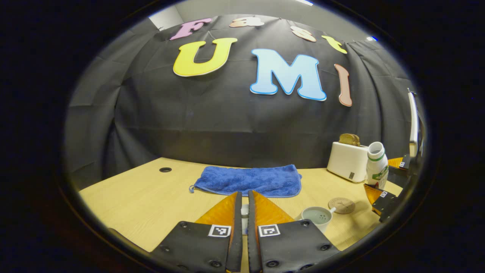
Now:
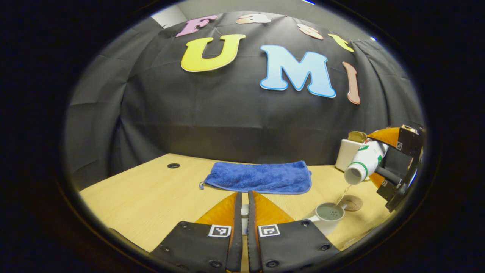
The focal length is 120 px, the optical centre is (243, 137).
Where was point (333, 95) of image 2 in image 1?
[324, 98]
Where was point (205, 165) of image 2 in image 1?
[196, 169]
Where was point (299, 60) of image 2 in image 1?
[290, 64]
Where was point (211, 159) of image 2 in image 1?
[202, 163]
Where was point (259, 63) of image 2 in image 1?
[250, 67]
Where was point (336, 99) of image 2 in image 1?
[327, 102]
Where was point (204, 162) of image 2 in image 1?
[195, 166]
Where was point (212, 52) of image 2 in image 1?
[204, 56]
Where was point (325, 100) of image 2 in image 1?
[316, 103]
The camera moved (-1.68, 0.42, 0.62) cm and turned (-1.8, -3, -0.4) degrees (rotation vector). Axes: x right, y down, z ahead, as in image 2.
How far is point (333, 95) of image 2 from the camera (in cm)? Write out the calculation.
In image 1: (324, 98)
Lens distortion: too large to triangulate
Depth by eye ~ 43.4 cm
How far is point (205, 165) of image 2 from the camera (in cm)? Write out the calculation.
In image 1: (196, 169)
Lens distortion: too large to triangulate
Depth by eye ~ 49.6 cm
